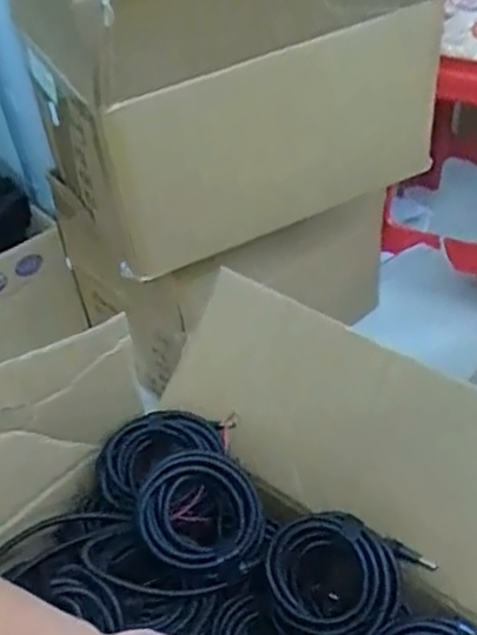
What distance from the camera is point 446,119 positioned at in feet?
5.326

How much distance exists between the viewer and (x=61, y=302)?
1362 millimetres

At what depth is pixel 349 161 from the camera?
1.124m

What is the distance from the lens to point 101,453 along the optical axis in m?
0.799

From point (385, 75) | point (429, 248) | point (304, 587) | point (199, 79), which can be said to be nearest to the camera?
point (304, 587)

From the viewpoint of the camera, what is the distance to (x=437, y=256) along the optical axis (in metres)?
1.425

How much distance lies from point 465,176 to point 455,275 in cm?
31.9

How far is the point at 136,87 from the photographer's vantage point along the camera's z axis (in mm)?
874

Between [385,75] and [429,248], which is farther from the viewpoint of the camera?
[429,248]

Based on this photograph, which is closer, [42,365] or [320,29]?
[42,365]

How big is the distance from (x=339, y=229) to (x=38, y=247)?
49.9cm

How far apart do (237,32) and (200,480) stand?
47.6 centimetres

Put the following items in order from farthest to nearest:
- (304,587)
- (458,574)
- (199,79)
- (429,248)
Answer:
(429,248), (199,79), (304,587), (458,574)

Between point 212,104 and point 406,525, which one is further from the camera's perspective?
point 212,104

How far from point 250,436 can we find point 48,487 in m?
0.211

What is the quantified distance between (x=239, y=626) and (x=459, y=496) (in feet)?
0.751

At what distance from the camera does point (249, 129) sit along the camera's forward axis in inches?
40.68

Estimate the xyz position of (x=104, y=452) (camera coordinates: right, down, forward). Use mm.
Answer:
(-139, 140, 799)

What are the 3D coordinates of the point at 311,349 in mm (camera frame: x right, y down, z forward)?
(69, 31, 741)

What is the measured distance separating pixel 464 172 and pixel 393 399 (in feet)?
3.481

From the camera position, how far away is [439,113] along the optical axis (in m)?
1.603

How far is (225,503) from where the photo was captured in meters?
0.727

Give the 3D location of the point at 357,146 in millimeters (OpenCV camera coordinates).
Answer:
(165, -234, 1113)
